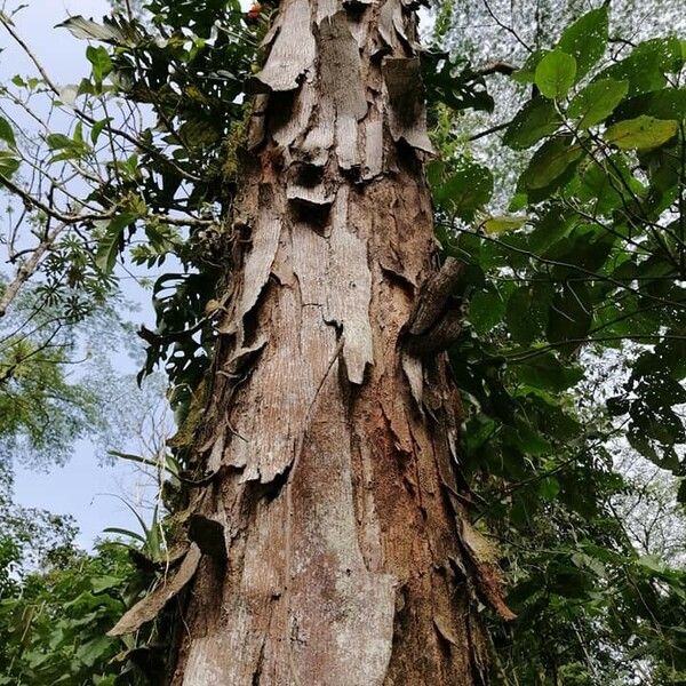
the green leaf at 647,65 width estimate:
9 cm
the curled bark piece at 350,292 width estimate:
8 cm
straight-line distance the curled bark piece at 350,292 to the green leaf at 647,65:
66 cm
depth at the knot on trunk:
167 cm
